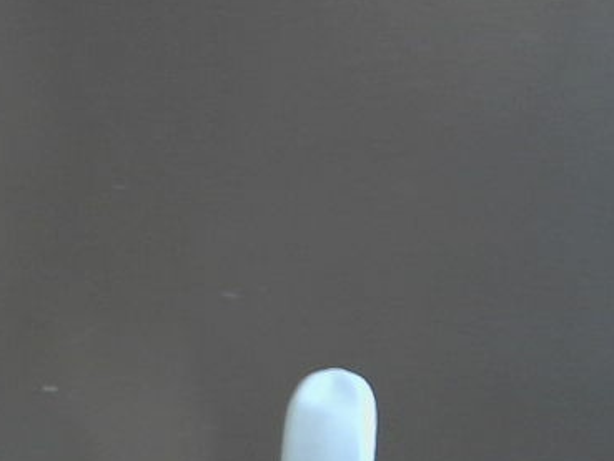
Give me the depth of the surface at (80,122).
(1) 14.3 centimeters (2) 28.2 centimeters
(2) 28.2 centimeters
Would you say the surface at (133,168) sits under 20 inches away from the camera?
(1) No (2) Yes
(2) Yes
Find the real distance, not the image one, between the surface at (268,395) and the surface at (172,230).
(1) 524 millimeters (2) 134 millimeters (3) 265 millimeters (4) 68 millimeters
(4) 68 millimeters
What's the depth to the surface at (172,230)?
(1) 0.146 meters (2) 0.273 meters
(2) 0.273 meters
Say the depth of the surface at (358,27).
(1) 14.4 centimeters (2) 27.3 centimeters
(2) 27.3 centimeters
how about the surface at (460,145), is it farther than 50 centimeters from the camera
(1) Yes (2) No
(2) No
